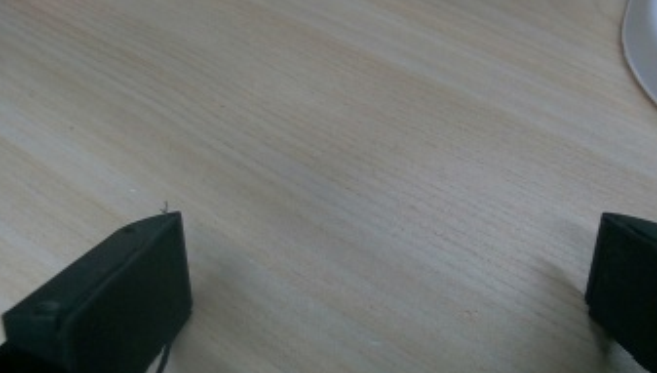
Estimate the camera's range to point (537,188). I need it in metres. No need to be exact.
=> 0.11
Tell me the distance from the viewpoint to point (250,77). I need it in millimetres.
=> 130
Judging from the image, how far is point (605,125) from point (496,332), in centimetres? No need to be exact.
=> 7
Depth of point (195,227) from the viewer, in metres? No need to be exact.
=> 0.11
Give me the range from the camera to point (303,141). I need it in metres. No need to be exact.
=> 0.12
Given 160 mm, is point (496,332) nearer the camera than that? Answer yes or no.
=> Yes.
